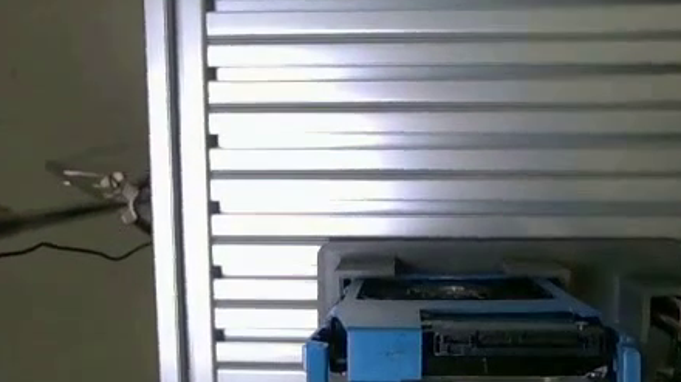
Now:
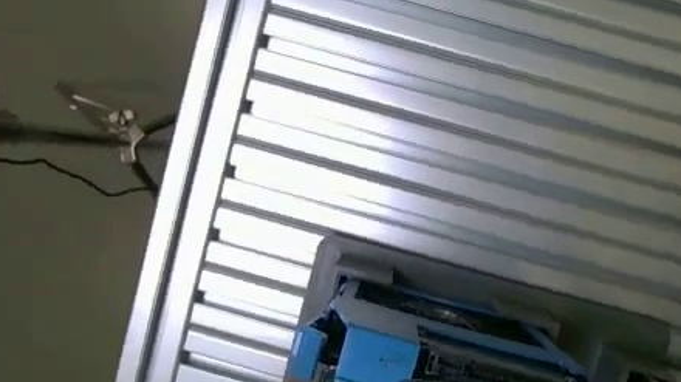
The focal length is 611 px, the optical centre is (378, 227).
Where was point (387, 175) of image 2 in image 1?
[371, 170]
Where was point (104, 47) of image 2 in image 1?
[75, 118]
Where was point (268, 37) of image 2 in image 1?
[215, 69]
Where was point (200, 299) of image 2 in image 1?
[221, 337]
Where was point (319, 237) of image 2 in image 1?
[317, 247]
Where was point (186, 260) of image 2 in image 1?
[197, 303]
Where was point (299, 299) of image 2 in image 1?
[314, 311]
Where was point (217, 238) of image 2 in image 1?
[220, 275]
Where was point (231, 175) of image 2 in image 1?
[216, 211]
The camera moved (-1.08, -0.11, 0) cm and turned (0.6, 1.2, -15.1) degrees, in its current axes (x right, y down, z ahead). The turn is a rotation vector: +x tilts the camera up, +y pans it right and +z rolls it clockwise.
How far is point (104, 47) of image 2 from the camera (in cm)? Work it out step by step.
In image 1: (75, 118)
Lens distortion: small
With the camera's turn undone = (75, 118) rotated by (-0.6, -1.2, 15.1) degrees = (98, 46)
Shift in x = 98 − 104 = -6 px, too small to triangulate
Depth ≈ 123.3 cm
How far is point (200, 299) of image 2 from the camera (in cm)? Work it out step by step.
In image 1: (221, 337)
Lens distortion: small
With the camera's turn undone = (221, 337) rotated by (-0.6, -1.2, 15.1) degrees = (183, 297)
Shift in x = 183 − 200 = -17 px
Pixels from centre = 183 − 378 = -195 px
Depth = (focal length × move right − pixels from centre × move ahead) ÷ shift = (611 × (-1.08) − (-195) × 0) ÷ (-17) = (-659.88 − 0) ÷ (-17) = -659.88 ÷ (-17) = 38.8 cm
